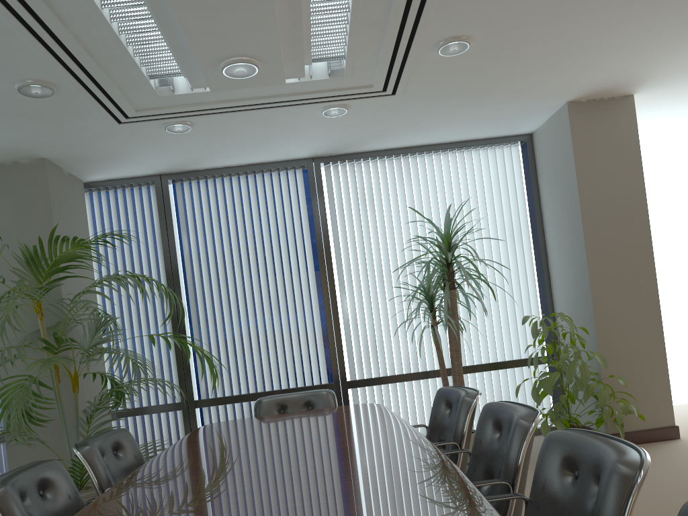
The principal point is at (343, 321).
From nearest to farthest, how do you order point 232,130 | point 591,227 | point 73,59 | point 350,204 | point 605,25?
point 73,59 < point 605,25 < point 232,130 < point 591,227 < point 350,204

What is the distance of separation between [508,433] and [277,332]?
355 centimetres

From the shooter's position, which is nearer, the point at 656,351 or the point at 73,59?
the point at 73,59

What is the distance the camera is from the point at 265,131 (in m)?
4.99

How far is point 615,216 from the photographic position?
17.0ft

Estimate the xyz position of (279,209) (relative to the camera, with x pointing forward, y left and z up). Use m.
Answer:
(6.01, 0.65, 1.13)

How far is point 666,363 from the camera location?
5.18 m

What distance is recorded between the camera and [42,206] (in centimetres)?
496

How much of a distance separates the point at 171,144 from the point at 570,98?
3442 mm

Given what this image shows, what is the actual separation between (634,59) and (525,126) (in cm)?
141

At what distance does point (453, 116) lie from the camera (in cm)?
520

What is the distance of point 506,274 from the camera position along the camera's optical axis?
6103mm

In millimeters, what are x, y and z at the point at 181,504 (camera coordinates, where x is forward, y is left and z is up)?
(2218, 610, -686)

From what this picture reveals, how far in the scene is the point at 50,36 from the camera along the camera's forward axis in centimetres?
310

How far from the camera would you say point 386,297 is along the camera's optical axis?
6.09 m

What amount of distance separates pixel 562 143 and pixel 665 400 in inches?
96.8

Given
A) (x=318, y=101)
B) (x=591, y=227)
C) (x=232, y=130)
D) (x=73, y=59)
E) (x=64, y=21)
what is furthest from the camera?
(x=591, y=227)

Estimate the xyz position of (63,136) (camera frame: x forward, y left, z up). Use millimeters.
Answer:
(4551, 2154, 1416)

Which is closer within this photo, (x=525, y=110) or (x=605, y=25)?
(x=605, y=25)

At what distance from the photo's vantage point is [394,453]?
2615mm

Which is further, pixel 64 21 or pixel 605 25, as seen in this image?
pixel 605 25

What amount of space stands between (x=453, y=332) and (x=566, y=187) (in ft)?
5.61

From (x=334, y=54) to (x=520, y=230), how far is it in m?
3.08
